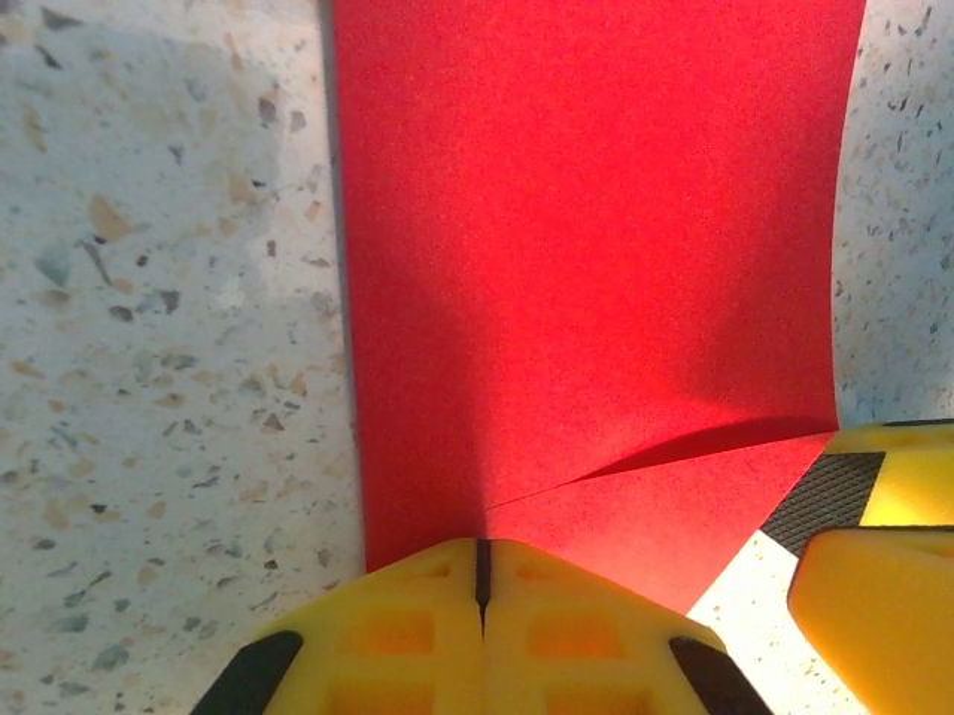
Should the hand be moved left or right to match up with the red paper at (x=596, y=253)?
right
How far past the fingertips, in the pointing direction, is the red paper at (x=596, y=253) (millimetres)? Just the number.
19
